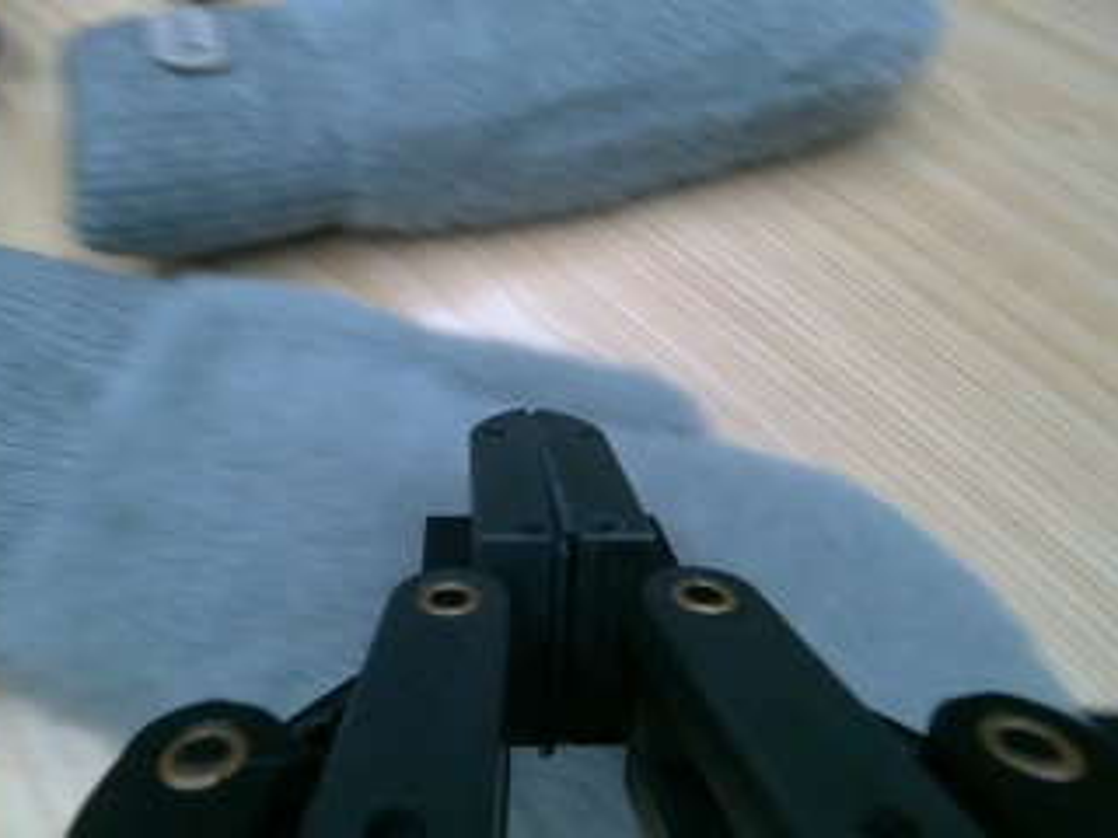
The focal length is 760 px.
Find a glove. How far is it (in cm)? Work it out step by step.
Location: (295, 116)
Opposite edges: (70, 137), (900, 88)
Span in the image = sqrt((900 - 70)**2 + (137 - 88)**2) = 831 px
True span ~ 20.5 cm
Distance from the camera = focal length * true span / span in the image = 760 * 20.5 / 831 = 18.7 cm
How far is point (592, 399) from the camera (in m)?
0.168
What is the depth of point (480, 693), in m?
0.057
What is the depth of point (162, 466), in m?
0.148
